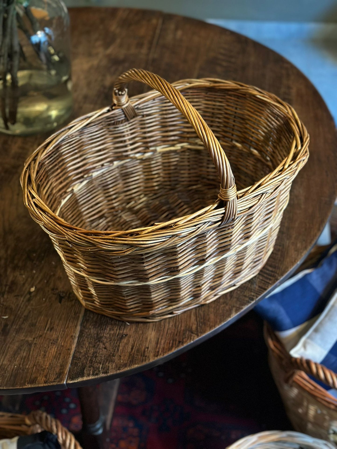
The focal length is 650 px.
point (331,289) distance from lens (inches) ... 52
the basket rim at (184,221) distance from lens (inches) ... 34
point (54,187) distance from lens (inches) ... 43
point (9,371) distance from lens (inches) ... 37
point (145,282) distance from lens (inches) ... 37
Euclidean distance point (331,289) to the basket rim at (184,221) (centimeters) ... 55
